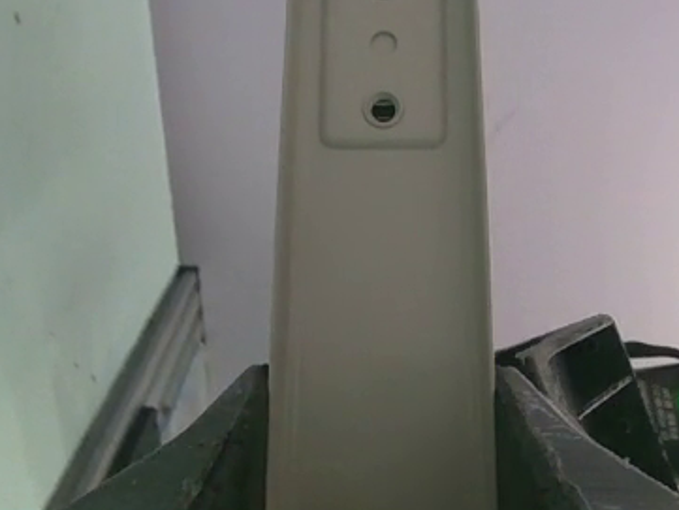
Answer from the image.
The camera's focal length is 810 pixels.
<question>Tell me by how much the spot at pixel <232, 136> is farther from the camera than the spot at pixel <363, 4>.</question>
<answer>59.9 cm</answer>
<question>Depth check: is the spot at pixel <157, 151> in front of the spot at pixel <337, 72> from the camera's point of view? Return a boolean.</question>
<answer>False</answer>
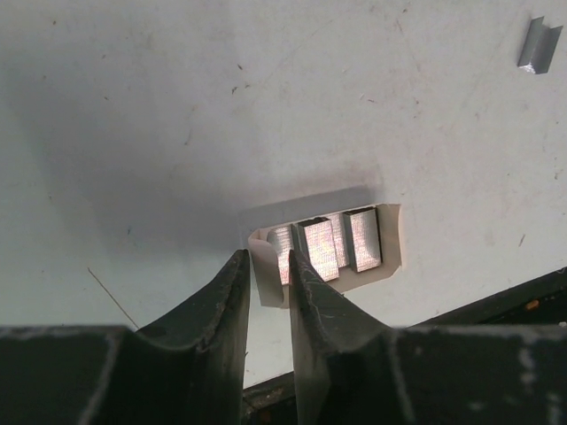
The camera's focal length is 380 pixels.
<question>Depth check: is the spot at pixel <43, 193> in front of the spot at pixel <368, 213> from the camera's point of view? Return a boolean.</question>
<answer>True</answer>
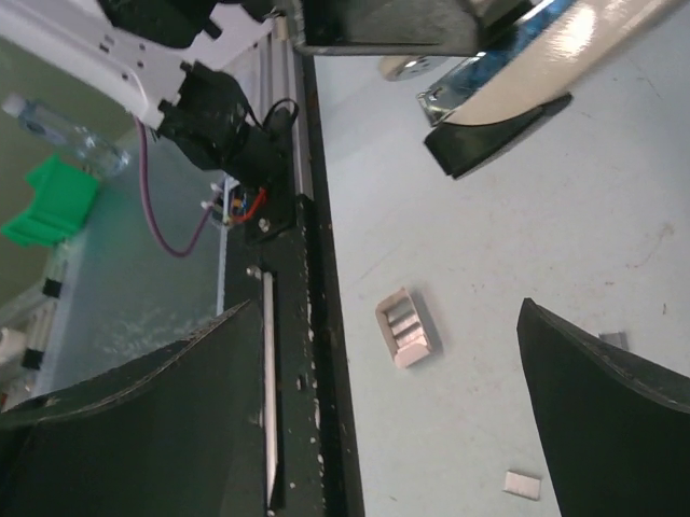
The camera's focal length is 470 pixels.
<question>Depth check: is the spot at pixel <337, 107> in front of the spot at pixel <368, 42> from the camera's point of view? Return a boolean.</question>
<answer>False</answer>
